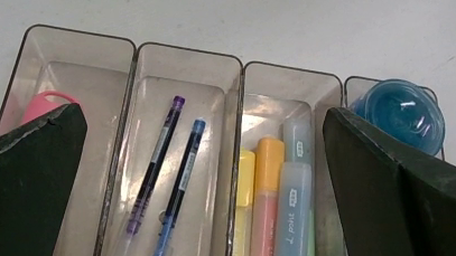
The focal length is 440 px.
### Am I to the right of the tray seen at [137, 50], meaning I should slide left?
yes

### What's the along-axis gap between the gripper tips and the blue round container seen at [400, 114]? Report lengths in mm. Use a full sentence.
The forward distance from the fingertips along the tool axis to the blue round container seen at [400, 114] is 91mm.

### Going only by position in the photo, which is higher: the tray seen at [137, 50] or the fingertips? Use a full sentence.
The tray seen at [137, 50] is higher in the photo.

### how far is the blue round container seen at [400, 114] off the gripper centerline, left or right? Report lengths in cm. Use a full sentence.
Laterally, the blue round container seen at [400, 114] lies away from the gripper tips by 13.5cm right.

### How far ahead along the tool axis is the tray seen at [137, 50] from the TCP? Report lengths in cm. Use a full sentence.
Ignoring sideways offset, the tray seen at [137, 50] is ahead of the fingertips along the tool axis by 12.6cm.

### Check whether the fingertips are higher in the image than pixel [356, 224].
Yes.

